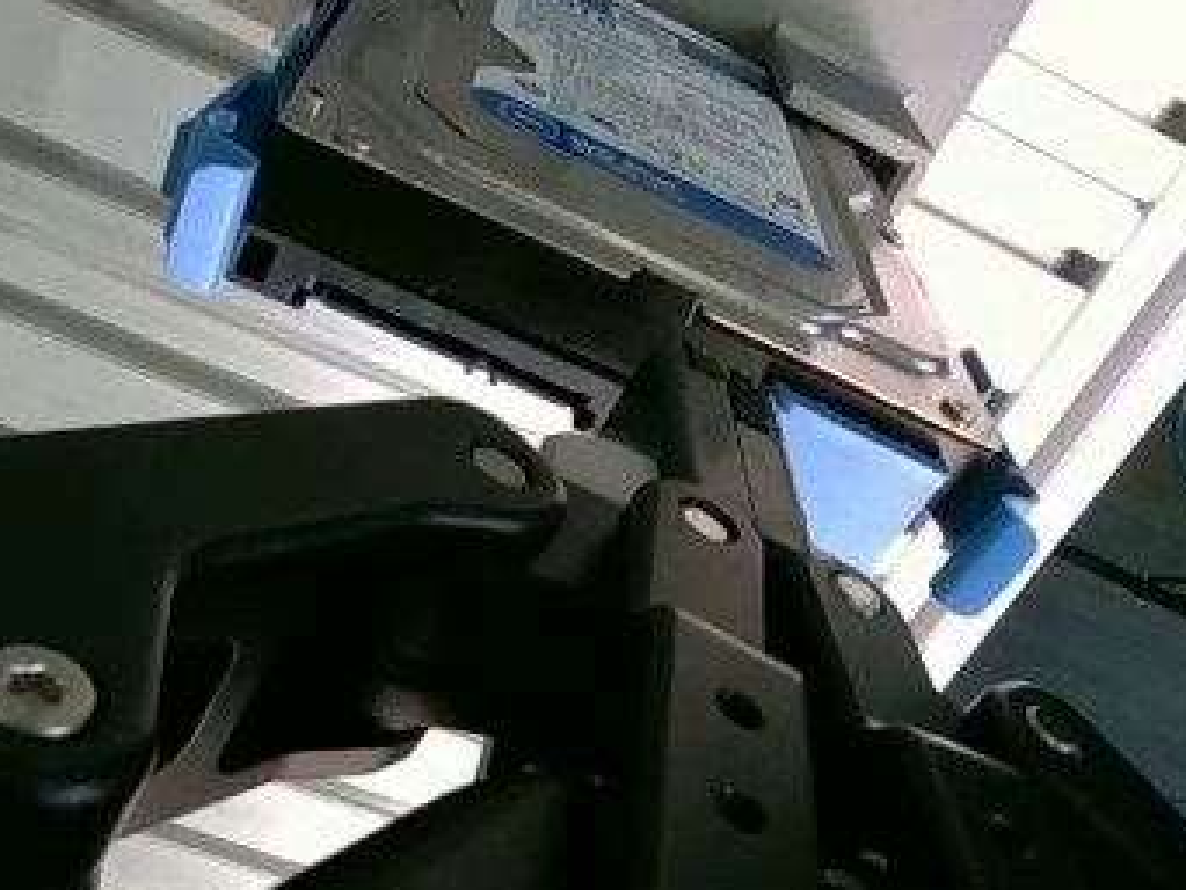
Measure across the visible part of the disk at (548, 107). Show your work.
Physical span ≈ 9.6 cm
Edges: (346, 12), (915, 281)
Span in the image = sqrt((915 - 346)^2 + (281 - 12)^2) = 629 px
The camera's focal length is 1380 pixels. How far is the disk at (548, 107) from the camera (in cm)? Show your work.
Depth = focal length * physical span / span in the image = 1380 * 9.6 / 629 = 21.1 cm
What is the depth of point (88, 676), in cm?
7.7
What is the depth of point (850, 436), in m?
0.17
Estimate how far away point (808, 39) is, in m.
0.29
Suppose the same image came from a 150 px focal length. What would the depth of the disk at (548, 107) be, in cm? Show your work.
Depth = focal length * physical span / span in the image = 150 * 9.6 / 629 = 2.3 cm
